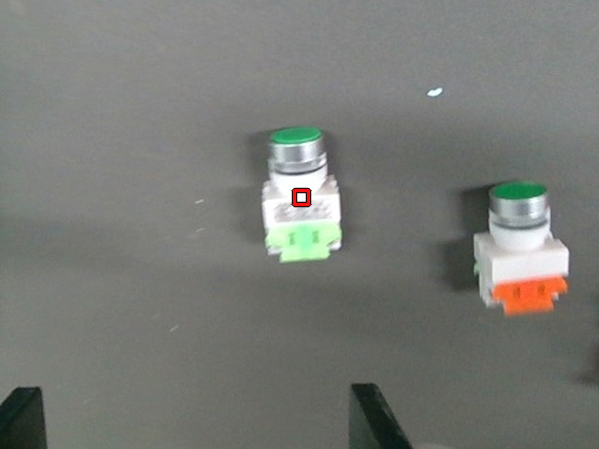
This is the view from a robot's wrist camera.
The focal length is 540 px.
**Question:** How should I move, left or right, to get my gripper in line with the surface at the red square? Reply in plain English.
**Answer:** Looks like right.

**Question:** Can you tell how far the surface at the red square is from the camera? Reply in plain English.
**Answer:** About 263 mm.

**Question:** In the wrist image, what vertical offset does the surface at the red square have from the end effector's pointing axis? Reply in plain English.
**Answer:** Go 64 mm up.

